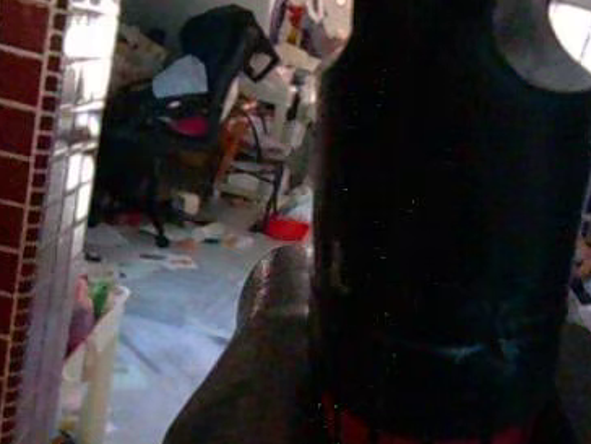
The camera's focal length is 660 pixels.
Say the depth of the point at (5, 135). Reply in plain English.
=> In this image, the depth of the point at (5, 135) is roughly 66.3 centimetres.
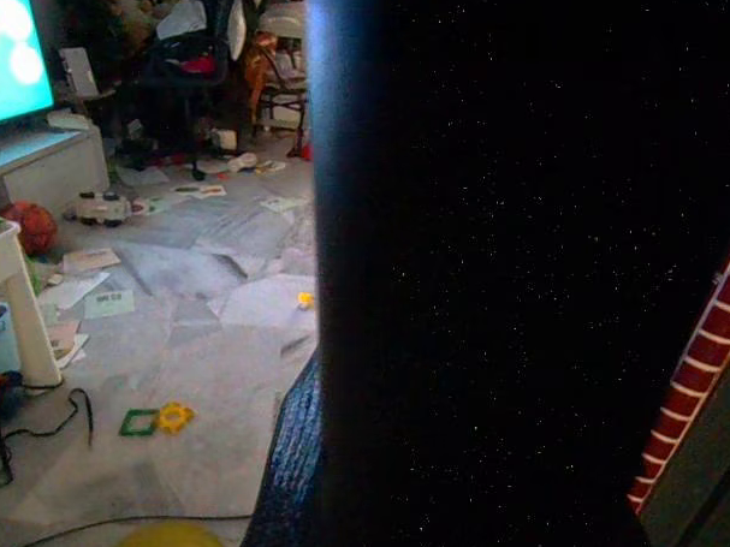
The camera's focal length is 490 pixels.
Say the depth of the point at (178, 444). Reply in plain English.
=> In this image, the depth of the point at (178, 444) is roughly 103.4 centimetres.
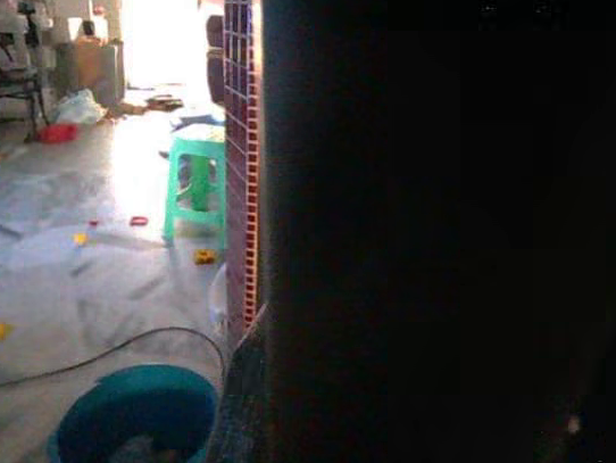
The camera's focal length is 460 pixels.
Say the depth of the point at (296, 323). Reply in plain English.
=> In this image, the depth of the point at (296, 323) is roughly 5.8 centimetres.
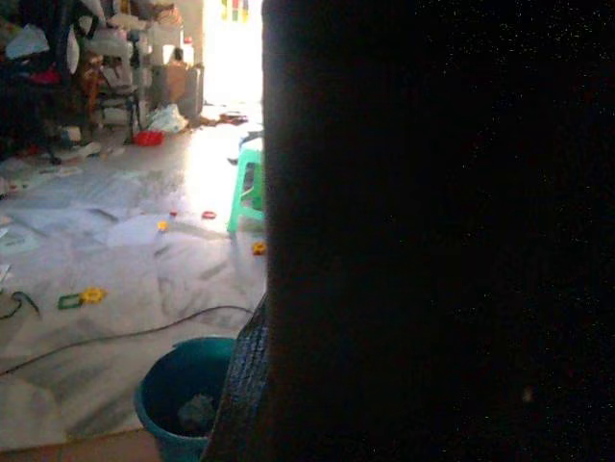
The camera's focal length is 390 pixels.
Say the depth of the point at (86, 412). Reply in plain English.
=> In this image, the depth of the point at (86, 412) is roughly 96.7 centimetres.
